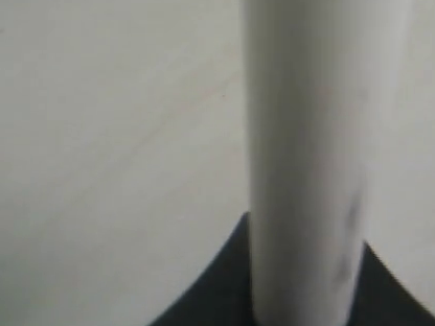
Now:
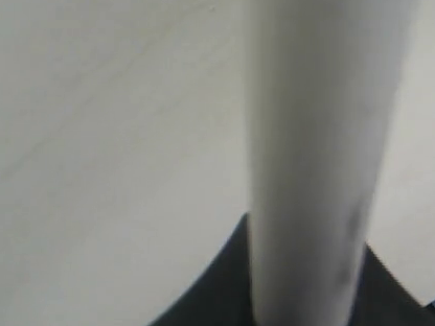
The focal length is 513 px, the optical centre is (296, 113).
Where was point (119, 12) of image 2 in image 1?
[108, 106]
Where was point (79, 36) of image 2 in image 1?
[62, 134]
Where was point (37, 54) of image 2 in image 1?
[12, 157]
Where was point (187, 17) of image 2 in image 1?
[192, 105]
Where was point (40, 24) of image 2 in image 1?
[11, 126]
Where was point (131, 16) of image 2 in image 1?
[123, 109]
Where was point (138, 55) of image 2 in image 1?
[135, 148]
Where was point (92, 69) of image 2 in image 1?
[81, 166]
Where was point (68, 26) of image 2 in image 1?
[47, 126]
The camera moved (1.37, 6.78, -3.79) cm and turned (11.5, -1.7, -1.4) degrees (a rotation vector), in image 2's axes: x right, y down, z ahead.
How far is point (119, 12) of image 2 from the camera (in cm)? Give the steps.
Same point in image 1: (108, 106)
Lens distortion: small
Corrected for the turn = (108, 106) rotated by (-11.5, 1.7, 1.4) degrees = (121, 205)
Disparity in y = 205 - 12 = 193 px
Pixels from centre = 205 - 113 = 92 px
Depth = (focal length × move down - pixels from centre × move ahead) / disparity = (513 × 6.78 - 92 × (-3.79)) / 193 = (3478.14 - (-348.68)) / 193 = 3826.82 / 193 = 19.8 cm
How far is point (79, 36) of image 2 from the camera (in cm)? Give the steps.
Same point in image 1: (62, 134)
Lens distortion: small
Corrected for the turn = (62, 134) rotated by (-11.5, 1.7, 1.4) degrees = (72, 233)
Disparity in y = 233 - 36 = 197 px
Pixels from centre = 233 - 113 = 120 px
Depth = (focal length × move down - pixels from centre × move ahead) / disparity = (513 × 6.78 - 120 × (-3.79)) / 197 = (3478.14 - (-454.8)) / 197 = 3932.94 / 197 = 20.0 cm
